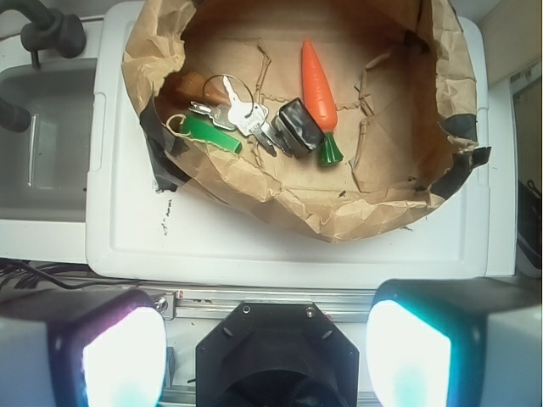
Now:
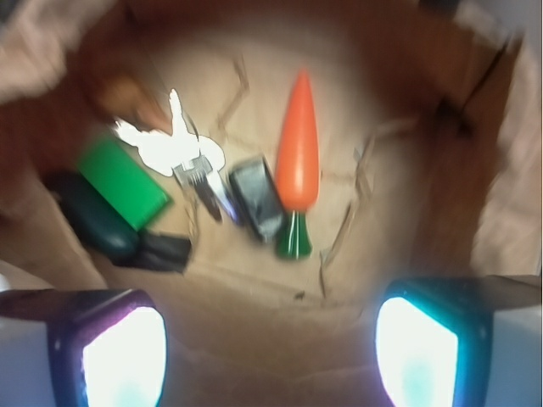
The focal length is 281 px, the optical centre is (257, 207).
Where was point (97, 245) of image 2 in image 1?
hidden
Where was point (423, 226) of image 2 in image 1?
[415, 125]
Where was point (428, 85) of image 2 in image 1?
[393, 27]
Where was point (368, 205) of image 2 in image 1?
[373, 120]
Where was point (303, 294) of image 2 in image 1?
[344, 192]
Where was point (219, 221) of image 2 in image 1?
[274, 155]
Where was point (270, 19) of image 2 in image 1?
[274, 10]
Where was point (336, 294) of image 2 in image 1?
[367, 186]
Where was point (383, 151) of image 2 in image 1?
[374, 80]
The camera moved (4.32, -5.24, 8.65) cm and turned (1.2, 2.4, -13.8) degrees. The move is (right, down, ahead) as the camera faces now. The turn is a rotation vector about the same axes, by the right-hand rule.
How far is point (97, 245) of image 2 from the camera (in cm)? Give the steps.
Match in image 1: hidden, so can't triangulate
Estimated depth ≈ 16.6 cm
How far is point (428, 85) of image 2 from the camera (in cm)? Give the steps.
Match in image 1: (393, 27)
Lens distortion: too large to triangulate
Estimated depth ≈ 18.5 cm
